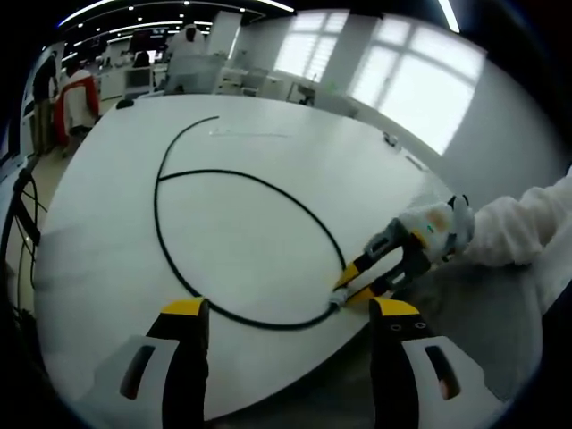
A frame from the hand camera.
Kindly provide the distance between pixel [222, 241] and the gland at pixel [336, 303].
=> 18.5 cm.
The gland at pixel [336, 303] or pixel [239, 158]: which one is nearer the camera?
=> The gland at pixel [336, 303].
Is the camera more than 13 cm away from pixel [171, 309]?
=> Nope.
